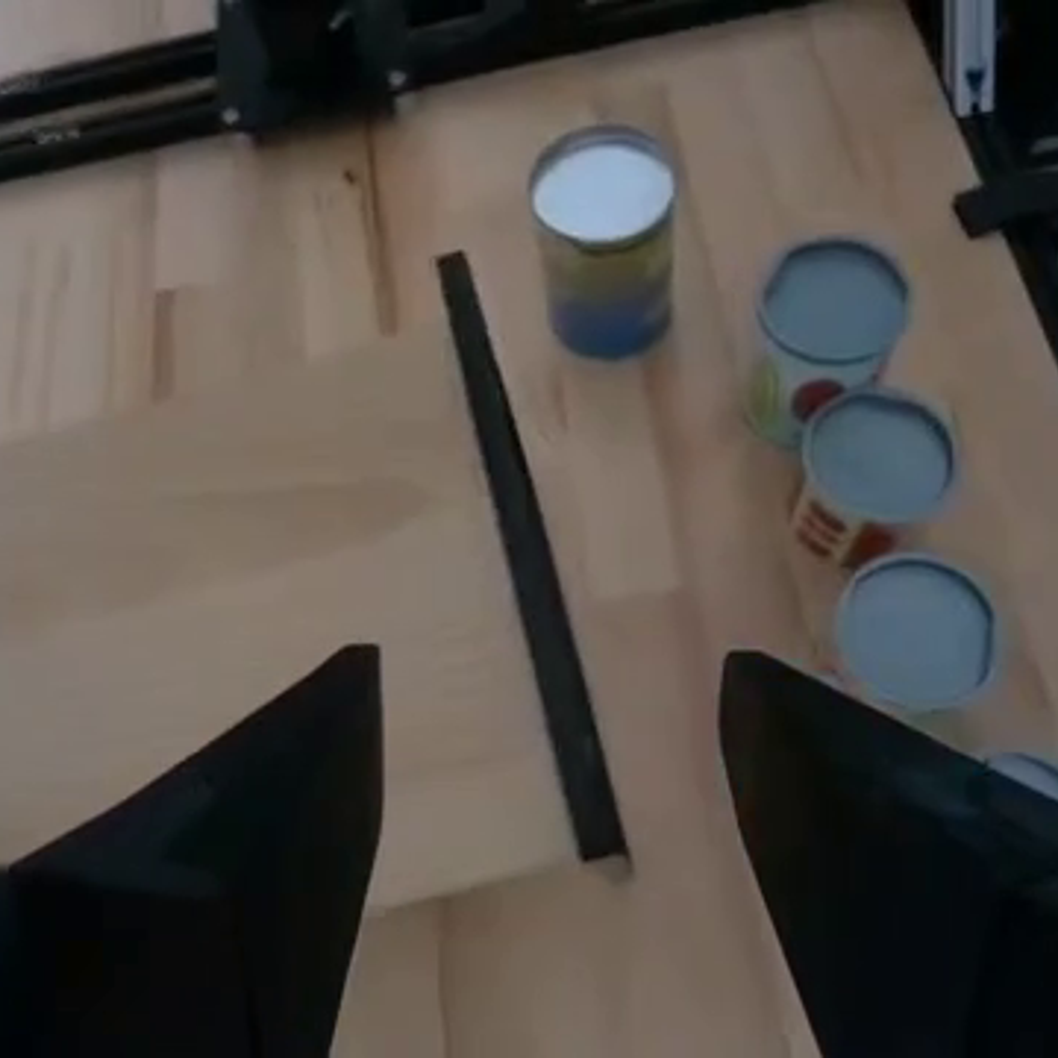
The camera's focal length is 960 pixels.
1. For the small metal can at <880, 442> and the black bar at <509, 471>, which is farther from the camera?
(1) the black bar (2) the small metal can
(2)
2. Jaw opening for the small metal can at <880, 442>?
(1) 6.0 centimetres (2) 12.5 centimetres
(1)
